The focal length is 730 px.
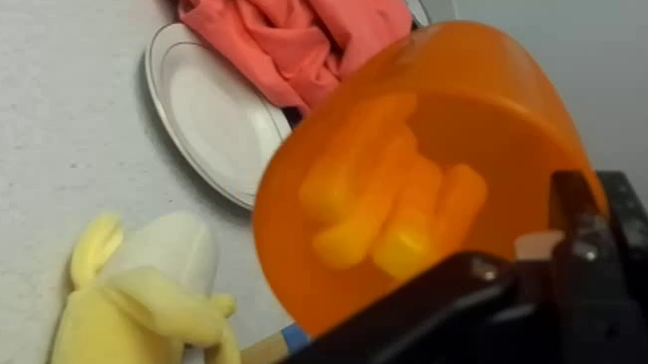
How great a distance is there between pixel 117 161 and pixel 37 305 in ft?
0.369

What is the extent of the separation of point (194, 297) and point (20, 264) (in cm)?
8.3

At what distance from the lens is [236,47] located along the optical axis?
1.826 feet

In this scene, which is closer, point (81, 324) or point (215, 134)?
point (81, 324)

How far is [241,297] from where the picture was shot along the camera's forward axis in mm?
475

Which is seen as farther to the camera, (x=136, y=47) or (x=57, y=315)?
(x=136, y=47)

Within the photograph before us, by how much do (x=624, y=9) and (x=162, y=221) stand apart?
850 mm

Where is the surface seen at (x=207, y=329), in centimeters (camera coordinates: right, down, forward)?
(-4.5, 5.9, 31.0)

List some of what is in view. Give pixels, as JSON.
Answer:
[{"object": "orange cup", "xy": [484, 63]}]

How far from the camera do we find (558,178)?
0.158m

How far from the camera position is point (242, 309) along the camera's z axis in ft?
1.542

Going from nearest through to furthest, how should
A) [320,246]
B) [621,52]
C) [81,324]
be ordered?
[320,246]
[81,324]
[621,52]

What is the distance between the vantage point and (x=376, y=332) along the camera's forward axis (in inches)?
4.17

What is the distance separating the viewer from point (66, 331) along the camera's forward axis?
33.1 cm

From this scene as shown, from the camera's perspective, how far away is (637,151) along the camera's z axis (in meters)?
0.884

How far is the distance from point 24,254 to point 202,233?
3.02 inches

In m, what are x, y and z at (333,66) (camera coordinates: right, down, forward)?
(0.009, -0.097, 0.616)

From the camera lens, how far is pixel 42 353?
13.49 inches
